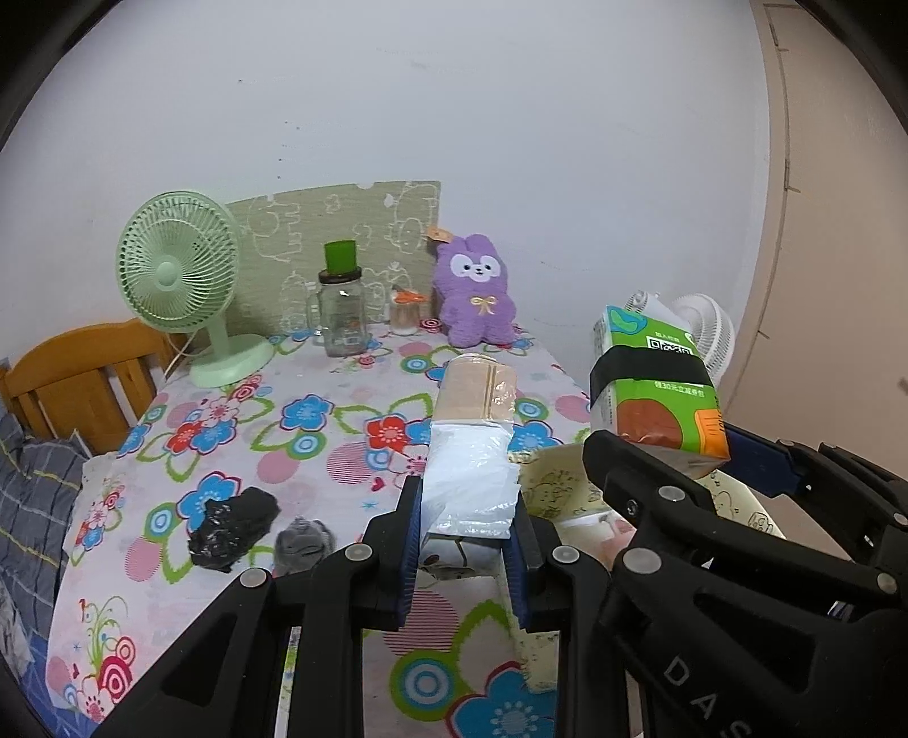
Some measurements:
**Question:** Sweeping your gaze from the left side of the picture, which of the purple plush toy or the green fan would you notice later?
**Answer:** the purple plush toy

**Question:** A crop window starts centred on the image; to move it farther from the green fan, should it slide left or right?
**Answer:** right

